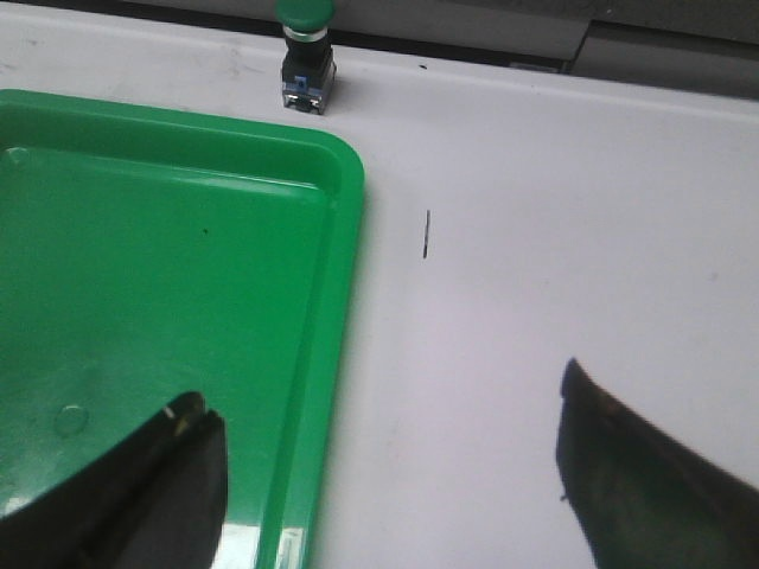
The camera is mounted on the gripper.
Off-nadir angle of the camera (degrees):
30
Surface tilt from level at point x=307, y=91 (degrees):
84
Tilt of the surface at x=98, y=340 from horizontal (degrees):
0
